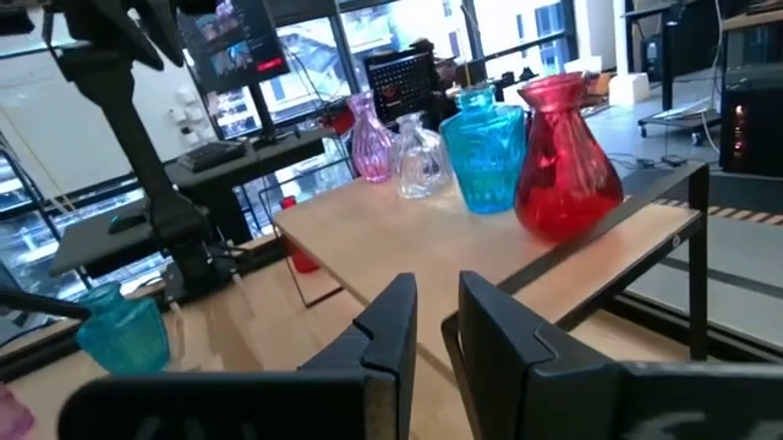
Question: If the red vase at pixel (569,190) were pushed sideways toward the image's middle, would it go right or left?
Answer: left

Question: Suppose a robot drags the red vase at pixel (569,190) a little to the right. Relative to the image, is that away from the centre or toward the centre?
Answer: away from the centre

